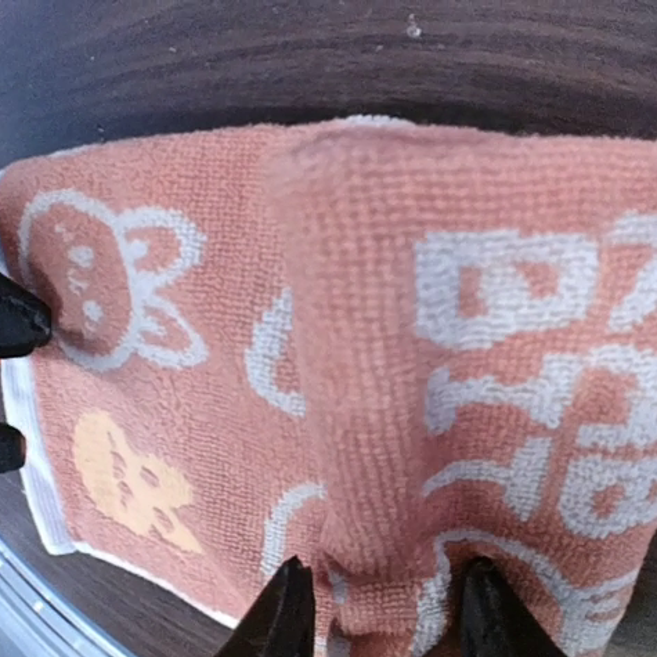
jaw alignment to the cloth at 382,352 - 0.00m left, 0.06m up
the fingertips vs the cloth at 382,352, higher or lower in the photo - lower
